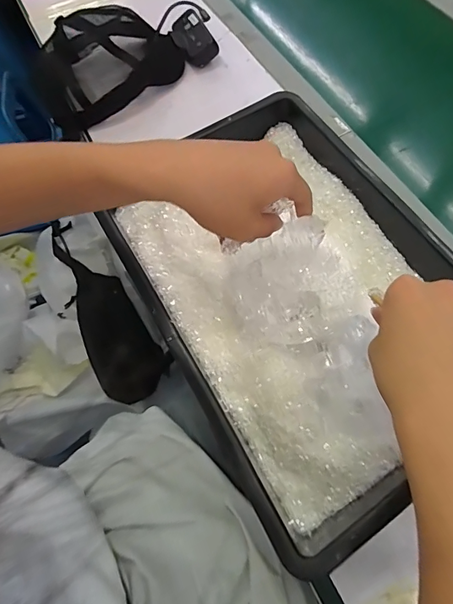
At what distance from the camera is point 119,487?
470mm

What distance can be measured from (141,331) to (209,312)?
0.430 metres

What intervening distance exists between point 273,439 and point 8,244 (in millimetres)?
1241

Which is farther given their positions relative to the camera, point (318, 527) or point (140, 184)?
point (318, 527)

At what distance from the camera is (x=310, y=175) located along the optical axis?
468 mm

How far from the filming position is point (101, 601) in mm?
358

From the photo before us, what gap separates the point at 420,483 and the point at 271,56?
68.4cm

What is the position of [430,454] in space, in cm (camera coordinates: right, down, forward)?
(11.4, 8.3, 22.7)

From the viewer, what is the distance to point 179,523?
0.461 metres

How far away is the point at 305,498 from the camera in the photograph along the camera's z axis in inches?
15.10

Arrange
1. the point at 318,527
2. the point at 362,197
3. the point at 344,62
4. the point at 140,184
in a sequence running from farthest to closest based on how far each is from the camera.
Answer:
1. the point at 344,62
2. the point at 362,197
3. the point at 318,527
4. the point at 140,184

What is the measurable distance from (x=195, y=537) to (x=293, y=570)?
0.598 ft

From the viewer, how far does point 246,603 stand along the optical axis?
1.427 ft

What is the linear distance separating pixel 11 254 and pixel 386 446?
130.4cm

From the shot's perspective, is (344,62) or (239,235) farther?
(344,62)

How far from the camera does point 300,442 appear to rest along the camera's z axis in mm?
379

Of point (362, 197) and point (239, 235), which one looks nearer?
point (239, 235)

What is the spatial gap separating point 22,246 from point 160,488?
111.6 cm

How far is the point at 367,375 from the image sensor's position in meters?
0.396

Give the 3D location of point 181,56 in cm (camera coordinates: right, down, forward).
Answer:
(-7.2, -39.2, 61.4)

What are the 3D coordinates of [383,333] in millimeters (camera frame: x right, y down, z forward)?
(108, 20, 274)

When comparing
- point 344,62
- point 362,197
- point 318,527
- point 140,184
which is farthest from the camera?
point 344,62

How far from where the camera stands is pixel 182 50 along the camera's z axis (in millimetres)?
610
